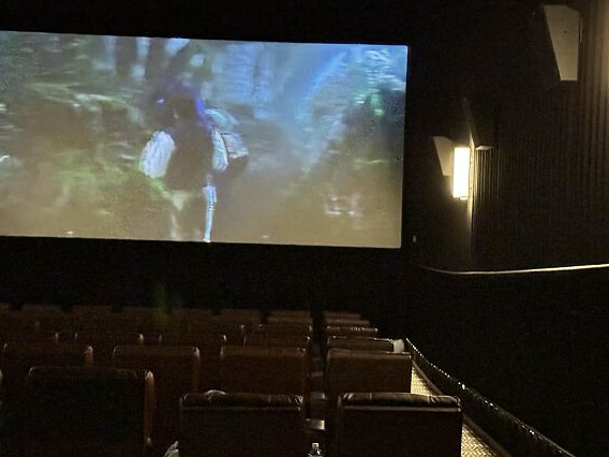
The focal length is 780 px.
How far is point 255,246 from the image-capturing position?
11.0 meters

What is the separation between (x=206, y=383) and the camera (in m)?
4.45

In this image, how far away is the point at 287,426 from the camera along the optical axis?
2438mm

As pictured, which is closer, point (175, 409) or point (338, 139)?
point (175, 409)

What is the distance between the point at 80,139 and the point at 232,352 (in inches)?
284

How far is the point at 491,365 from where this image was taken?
5325 mm

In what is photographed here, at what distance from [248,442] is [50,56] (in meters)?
9.08

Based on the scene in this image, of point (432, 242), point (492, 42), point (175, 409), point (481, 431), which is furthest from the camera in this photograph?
point (432, 242)

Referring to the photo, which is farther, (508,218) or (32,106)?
(32,106)

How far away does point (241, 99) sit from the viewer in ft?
34.0

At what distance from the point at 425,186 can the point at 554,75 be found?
6058 millimetres

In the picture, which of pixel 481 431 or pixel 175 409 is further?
pixel 481 431

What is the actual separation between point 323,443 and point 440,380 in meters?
3.09

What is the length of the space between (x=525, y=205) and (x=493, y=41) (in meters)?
1.81

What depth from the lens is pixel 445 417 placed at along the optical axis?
8.15 ft

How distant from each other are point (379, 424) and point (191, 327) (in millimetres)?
4184

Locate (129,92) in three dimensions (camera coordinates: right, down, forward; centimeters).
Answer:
(-232, -179, 1037)

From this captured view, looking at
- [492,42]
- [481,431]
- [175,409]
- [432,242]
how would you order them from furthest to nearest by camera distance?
[432,242] > [492,42] > [481,431] > [175,409]

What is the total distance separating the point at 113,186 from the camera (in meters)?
10.4

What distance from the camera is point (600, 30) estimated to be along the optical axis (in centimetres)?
383

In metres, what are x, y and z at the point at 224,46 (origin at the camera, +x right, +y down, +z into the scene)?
(-1.06, -2.42, 10.43)

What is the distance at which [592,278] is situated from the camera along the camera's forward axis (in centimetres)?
325

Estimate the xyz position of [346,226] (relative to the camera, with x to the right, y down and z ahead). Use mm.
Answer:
(575, -21, 10549)
